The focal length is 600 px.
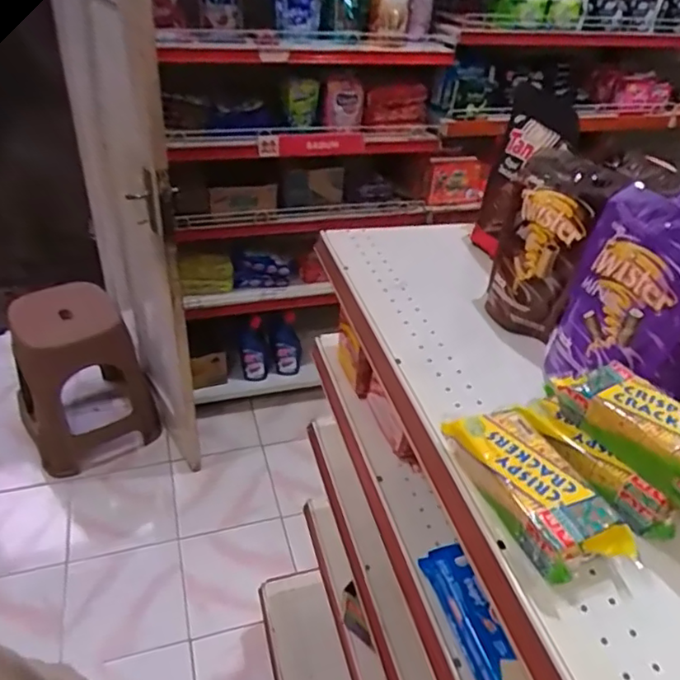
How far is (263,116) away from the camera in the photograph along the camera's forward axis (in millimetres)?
1612

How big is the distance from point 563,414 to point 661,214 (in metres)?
0.211

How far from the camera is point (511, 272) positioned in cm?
73.6

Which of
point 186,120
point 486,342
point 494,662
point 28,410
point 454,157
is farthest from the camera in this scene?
point 454,157

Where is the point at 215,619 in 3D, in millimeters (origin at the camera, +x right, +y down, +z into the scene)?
(-306, 688, 1484)

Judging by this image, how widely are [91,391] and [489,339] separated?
141.1 centimetres

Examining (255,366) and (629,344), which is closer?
(629,344)

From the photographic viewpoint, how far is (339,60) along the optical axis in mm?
1588

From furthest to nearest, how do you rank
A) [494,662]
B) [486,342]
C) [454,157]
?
1. [454,157]
2. [486,342]
3. [494,662]

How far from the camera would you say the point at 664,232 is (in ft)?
1.859

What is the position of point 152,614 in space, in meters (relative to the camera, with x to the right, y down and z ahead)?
(-0.468, 0.684, 1.501)

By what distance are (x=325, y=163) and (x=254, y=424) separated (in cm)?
87.1

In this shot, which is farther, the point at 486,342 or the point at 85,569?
the point at 85,569

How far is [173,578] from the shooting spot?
5.153ft

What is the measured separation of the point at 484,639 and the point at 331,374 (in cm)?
43.9

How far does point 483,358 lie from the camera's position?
3.496 ft

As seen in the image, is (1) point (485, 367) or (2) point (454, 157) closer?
(1) point (485, 367)

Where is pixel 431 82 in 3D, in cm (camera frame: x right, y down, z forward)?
(26.2, -73.8, 170.7)

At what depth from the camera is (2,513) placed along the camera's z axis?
1.656 m

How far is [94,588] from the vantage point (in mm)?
1558

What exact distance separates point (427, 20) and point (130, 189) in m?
0.987

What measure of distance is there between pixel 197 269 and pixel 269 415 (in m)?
0.596

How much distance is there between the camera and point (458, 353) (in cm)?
106.3
